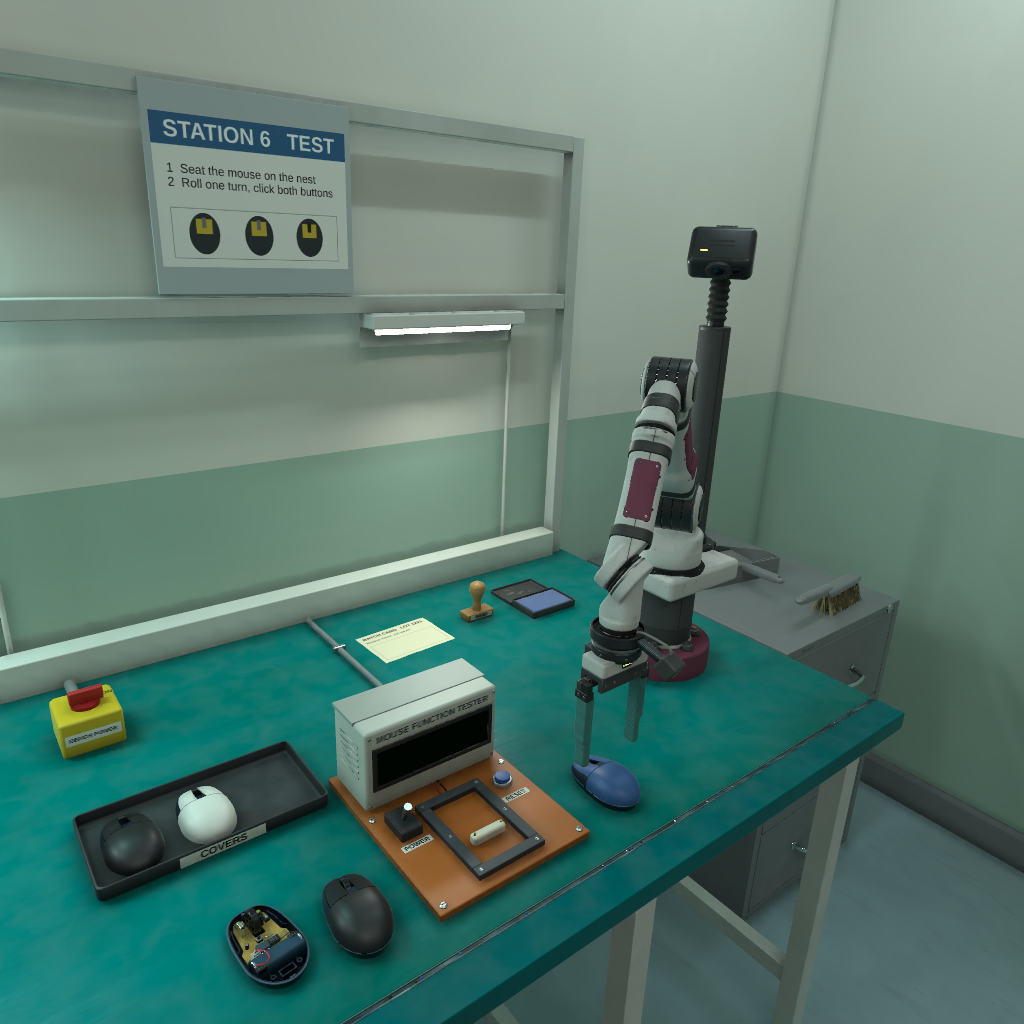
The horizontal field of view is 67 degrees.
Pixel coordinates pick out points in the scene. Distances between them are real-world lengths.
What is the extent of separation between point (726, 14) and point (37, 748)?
6.612 ft

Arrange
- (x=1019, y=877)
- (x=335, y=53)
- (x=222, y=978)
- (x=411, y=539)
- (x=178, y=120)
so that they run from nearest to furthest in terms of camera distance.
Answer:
1. (x=222, y=978)
2. (x=178, y=120)
3. (x=335, y=53)
4. (x=411, y=539)
5. (x=1019, y=877)

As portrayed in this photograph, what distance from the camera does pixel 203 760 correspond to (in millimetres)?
1069

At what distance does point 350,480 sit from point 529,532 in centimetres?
46.3

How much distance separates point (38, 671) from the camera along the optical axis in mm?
1191

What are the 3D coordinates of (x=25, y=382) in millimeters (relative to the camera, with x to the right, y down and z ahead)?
(-720, -192, 1143)

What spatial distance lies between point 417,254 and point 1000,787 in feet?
6.50

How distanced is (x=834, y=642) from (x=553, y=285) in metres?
1.00

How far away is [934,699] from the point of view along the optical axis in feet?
6.97

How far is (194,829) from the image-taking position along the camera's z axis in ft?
3.02

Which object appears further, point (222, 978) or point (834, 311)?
point (834, 311)

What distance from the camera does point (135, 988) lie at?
0.74 metres

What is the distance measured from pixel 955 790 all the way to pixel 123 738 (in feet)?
6.87

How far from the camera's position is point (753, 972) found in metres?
1.70

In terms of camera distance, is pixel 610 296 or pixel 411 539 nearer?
pixel 411 539

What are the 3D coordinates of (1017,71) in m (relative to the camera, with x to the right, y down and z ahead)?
(1.131, -0.986, 1.728)

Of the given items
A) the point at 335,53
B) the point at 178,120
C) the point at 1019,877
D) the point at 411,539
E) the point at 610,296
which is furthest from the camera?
the point at 1019,877

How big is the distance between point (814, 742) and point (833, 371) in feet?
4.43

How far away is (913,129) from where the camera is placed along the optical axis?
191.7 cm

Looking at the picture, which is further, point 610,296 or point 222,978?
point 610,296

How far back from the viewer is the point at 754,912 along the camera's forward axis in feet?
6.05

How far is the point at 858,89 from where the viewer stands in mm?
2004

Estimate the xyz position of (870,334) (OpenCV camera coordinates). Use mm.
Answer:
(970, -480, 2090)
